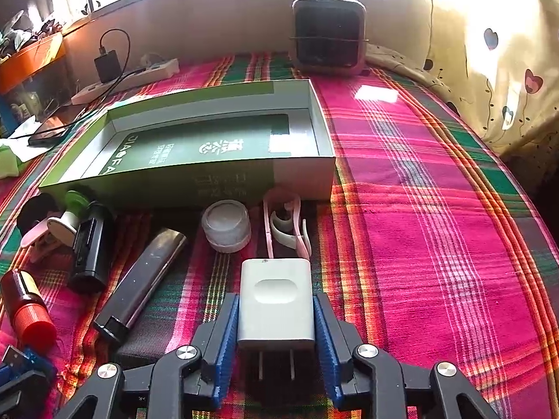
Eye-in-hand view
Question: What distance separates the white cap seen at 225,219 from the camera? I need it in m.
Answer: 0.148 metres, roughly.

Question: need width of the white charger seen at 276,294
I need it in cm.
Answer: Approximately 3.1 centimetres.

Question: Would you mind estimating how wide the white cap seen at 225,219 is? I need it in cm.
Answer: Around 2.6 centimetres across.

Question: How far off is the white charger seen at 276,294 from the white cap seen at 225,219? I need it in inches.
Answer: approx 2.2 inches

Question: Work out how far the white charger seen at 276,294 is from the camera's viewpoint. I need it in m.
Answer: The white charger seen at 276,294 sits about 0.112 metres away.

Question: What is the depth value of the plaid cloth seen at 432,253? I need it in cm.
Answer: The depth is 14.5 centimetres.

